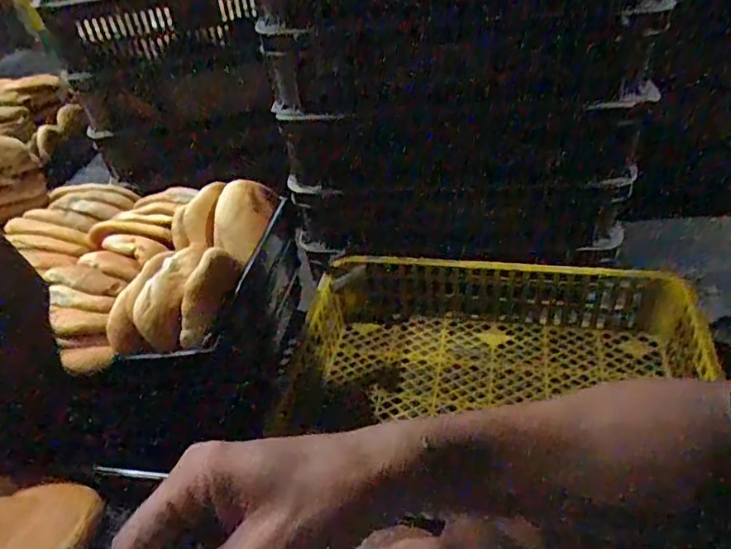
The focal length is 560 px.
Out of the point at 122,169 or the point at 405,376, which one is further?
the point at 122,169

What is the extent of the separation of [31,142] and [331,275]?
127.4 centimetres

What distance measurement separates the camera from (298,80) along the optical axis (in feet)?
2.90

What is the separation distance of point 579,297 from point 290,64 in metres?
0.62

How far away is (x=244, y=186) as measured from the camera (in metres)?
0.89

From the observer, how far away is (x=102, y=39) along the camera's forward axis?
117.9cm

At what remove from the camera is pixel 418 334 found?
3.390 ft

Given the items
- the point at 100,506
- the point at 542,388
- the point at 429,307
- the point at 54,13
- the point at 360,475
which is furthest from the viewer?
the point at 54,13

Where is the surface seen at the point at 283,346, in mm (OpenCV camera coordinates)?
(-136, 118, 920)

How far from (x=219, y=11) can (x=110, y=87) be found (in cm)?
30.5

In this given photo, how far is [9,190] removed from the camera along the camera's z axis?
0.95m

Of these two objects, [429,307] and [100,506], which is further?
[429,307]

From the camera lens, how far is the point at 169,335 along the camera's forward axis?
70.0 cm

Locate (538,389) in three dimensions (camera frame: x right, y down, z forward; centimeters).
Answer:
(29.1, 19.4, 93.7)

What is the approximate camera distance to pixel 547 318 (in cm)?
100.5

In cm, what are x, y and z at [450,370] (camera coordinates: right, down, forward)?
(14.7, 16.8, 97.0)

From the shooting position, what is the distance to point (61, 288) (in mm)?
756

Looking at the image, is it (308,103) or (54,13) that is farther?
(54,13)

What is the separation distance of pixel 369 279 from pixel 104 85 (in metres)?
0.77

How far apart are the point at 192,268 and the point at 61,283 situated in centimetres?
18.9

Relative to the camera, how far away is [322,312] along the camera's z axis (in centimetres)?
97.7

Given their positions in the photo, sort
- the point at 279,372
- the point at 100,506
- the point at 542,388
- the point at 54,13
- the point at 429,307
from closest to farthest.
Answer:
1. the point at 100,506
2. the point at 279,372
3. the point at 542,388
4. the point at 429,307
5. the point at 54,13

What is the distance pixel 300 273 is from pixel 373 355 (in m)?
0.20
